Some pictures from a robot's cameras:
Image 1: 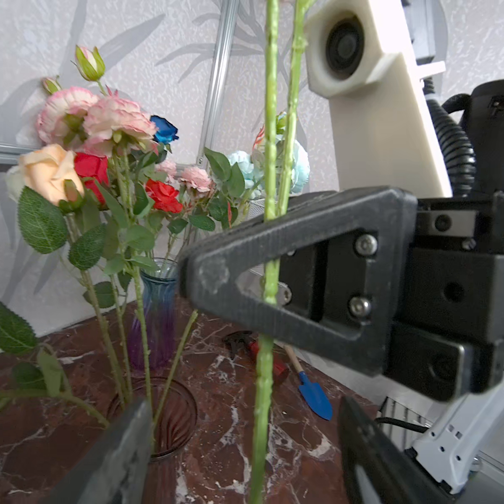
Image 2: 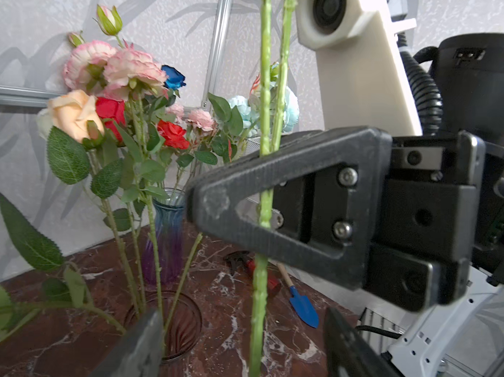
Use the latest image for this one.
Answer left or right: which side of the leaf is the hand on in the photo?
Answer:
right
